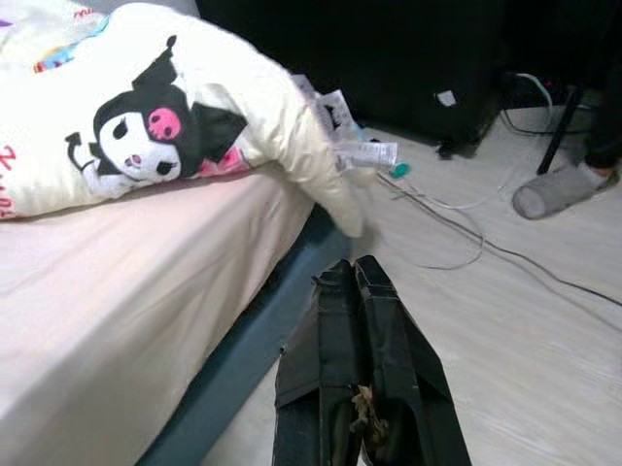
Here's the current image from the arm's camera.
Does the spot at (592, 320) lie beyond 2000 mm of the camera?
no

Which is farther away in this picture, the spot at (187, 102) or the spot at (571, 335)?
the spot at (571, 335)

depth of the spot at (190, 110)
about 476 mm

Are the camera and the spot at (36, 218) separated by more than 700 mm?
no

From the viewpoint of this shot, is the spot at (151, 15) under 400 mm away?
no

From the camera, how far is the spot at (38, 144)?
about 491 mm

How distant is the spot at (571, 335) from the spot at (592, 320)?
about 58 mm

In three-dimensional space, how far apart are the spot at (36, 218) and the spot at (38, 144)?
about 97 mm

